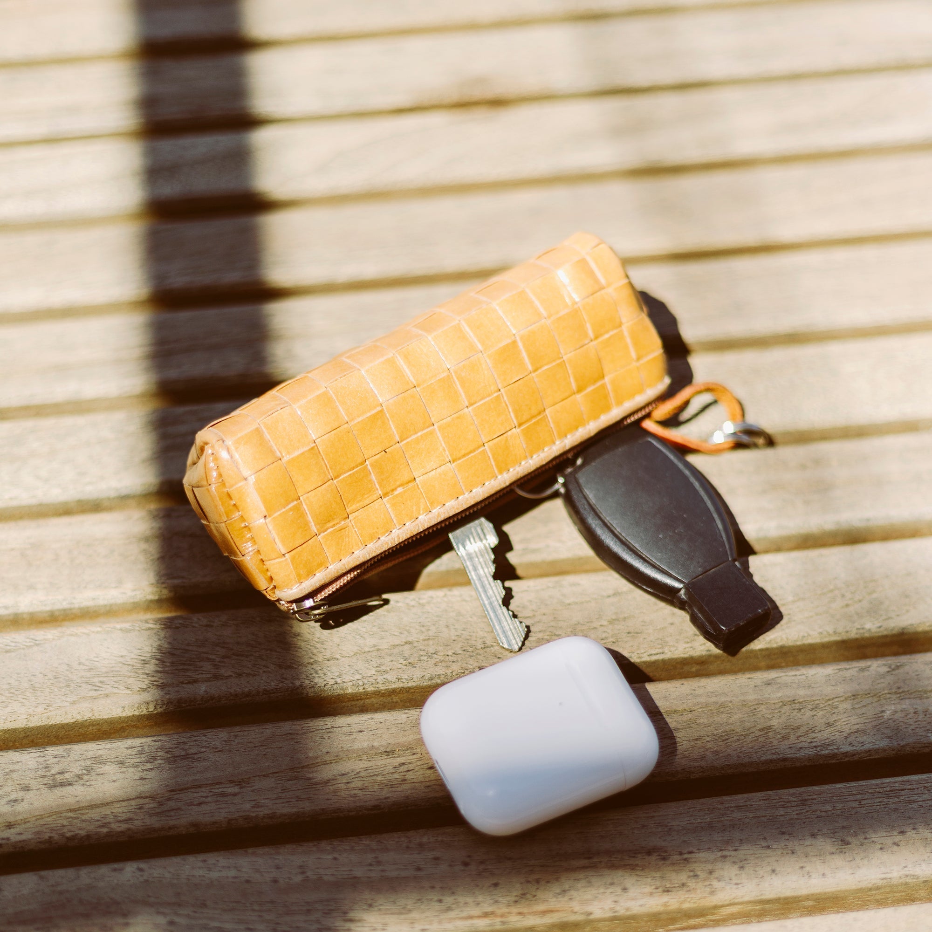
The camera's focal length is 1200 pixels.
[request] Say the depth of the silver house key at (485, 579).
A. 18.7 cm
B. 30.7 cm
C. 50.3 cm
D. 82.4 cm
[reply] B.
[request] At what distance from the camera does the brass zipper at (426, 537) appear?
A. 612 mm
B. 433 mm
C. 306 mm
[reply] C.
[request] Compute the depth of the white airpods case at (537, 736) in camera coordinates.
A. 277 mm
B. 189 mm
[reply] A.
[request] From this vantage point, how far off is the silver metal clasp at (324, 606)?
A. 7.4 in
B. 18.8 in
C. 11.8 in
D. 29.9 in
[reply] C.
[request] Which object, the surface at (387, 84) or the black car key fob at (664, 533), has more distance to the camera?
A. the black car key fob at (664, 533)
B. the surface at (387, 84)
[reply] B.
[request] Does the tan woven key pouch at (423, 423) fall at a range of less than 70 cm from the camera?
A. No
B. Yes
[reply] B.
